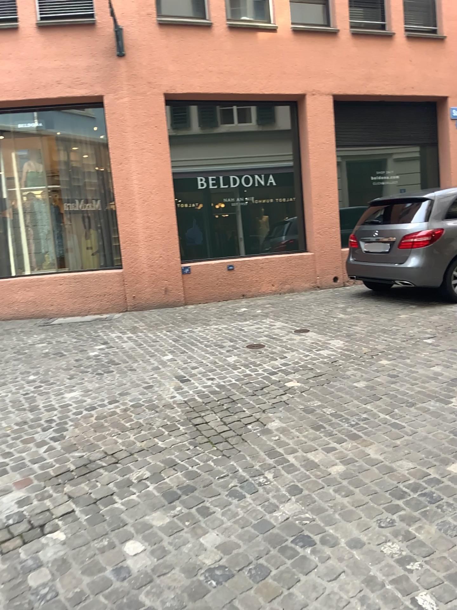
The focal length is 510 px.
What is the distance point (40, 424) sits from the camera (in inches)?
141

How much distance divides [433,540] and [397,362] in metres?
2.34

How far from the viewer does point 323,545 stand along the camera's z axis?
2199mm

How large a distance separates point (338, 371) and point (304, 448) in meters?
1.38

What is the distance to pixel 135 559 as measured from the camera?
2.17 m

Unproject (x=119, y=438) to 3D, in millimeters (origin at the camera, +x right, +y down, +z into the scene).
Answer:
(-712, 920, 3326)

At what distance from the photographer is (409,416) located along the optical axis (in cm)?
333

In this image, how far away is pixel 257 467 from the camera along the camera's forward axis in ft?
9.48

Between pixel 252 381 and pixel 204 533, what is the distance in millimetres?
2036

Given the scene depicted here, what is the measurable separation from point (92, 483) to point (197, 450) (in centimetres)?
65

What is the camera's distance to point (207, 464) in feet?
9.66

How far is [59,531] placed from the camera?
240cm

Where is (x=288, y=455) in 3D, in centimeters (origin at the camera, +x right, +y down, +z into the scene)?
(36, 93, 300)

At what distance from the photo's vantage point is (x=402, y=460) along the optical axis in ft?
9.25

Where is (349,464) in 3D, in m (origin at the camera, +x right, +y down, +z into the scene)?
(0.68, 0.93, 2.83)

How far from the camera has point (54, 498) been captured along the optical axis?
8.79 feet
